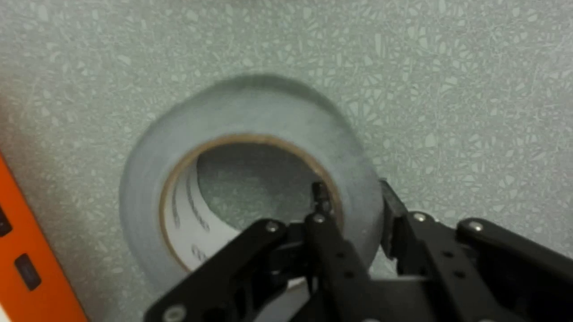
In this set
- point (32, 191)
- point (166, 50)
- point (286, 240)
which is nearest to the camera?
point (286, 240)

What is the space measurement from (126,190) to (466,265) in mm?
128

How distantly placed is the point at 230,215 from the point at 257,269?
0.094 metres

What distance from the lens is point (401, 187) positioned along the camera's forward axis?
7.50 inches

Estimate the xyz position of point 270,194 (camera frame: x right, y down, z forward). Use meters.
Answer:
(-0.010, 0.019, 0.194)

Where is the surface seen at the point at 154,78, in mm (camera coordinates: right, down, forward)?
(-70, -45, 175)

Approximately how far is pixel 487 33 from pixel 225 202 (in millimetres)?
164

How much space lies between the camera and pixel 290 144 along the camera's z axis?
0.131 metres

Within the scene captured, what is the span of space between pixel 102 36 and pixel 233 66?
68 mm

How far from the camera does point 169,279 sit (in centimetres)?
14.7

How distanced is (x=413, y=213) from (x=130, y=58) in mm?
157

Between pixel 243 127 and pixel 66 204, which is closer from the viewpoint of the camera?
pixel 243 127

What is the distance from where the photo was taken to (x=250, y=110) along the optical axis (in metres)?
0.130

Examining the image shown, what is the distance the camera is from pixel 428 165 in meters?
0.185

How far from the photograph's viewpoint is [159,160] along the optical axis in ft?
0.438

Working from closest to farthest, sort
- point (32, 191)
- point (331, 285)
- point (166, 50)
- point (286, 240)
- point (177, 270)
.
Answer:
point (331, 285)
point (286, 240)
point (177, 270)
point (166, 50)
point (32, 191)

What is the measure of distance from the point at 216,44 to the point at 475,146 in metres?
0.149

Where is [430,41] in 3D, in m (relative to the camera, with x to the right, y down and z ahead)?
(0.071, -0.060, 0.163)

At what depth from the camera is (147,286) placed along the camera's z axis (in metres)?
0.220

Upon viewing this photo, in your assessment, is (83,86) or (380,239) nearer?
(380,239)

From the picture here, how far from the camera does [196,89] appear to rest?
0.576ft

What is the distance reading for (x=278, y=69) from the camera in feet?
0.558
